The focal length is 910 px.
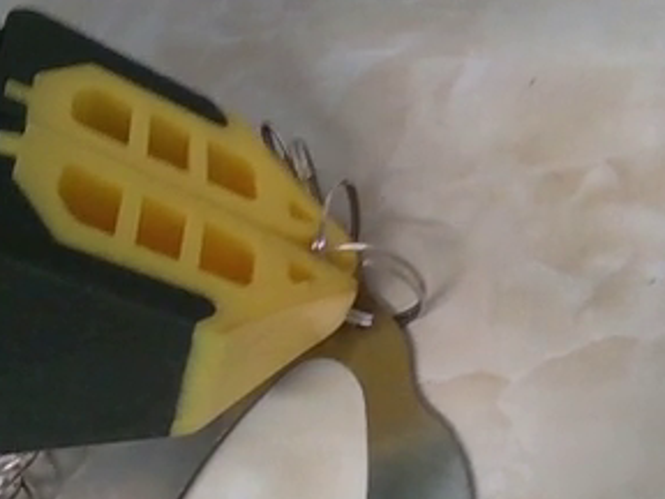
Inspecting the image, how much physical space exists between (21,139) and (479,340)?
0.271 feet

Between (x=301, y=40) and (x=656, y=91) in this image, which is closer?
(x=656, y=91)

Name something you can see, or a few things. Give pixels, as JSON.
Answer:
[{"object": "keyring", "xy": [423, 479]}]

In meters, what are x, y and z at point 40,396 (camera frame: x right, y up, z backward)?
(-0.047, -0.024, -0.150)

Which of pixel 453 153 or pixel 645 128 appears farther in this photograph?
pixel 453 153

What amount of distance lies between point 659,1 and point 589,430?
0.266ft

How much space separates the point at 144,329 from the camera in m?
0.139

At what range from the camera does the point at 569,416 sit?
14.8 cm

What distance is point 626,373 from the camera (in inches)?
5.71

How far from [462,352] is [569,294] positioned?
2.2cm

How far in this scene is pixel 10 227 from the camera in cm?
12.9

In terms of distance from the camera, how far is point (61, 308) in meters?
0.134

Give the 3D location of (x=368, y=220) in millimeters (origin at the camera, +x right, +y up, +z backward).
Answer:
(8, 6, -188)

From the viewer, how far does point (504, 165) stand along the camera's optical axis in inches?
6.84

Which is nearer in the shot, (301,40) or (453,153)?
(453,153)

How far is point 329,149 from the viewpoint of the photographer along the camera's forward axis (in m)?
0.202

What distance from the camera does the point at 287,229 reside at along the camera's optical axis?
0.537 feet

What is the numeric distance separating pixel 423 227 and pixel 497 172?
0.018m
